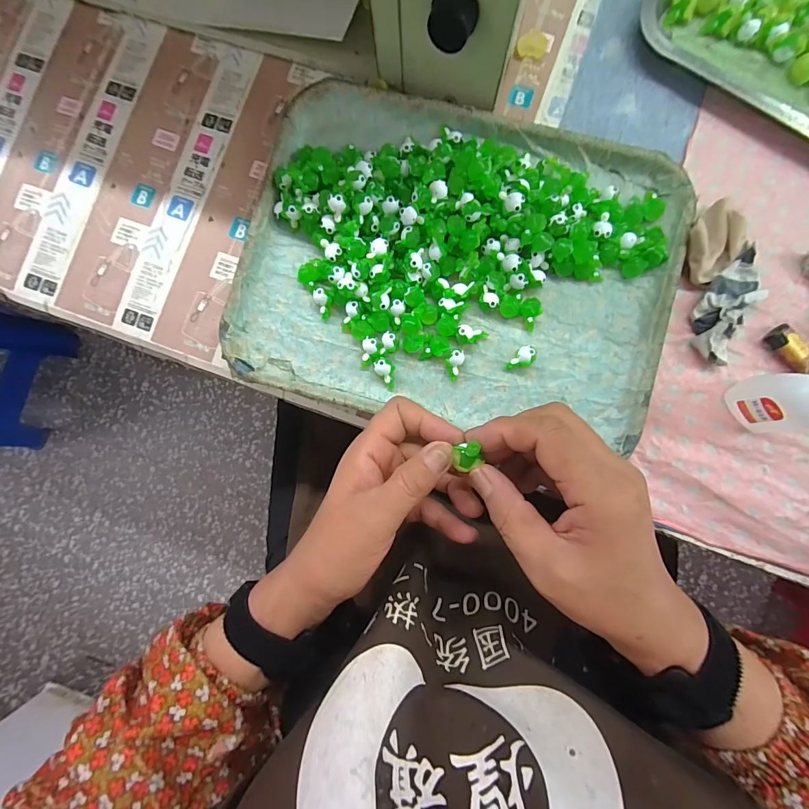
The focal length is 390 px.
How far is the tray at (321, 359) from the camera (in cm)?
31.7
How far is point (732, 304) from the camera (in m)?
0.293
